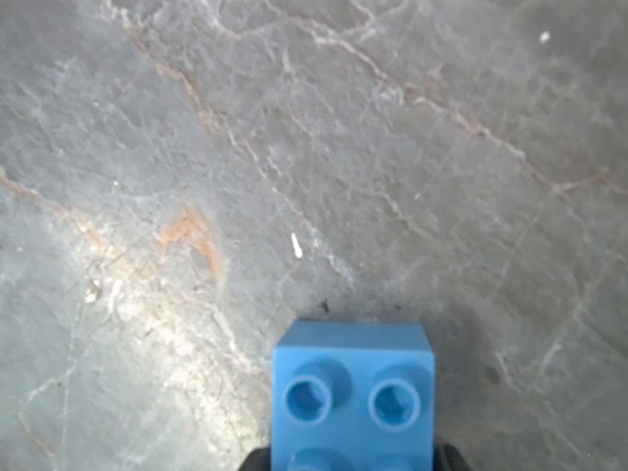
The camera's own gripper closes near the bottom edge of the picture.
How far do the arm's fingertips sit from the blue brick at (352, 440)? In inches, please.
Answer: 0.9 inches
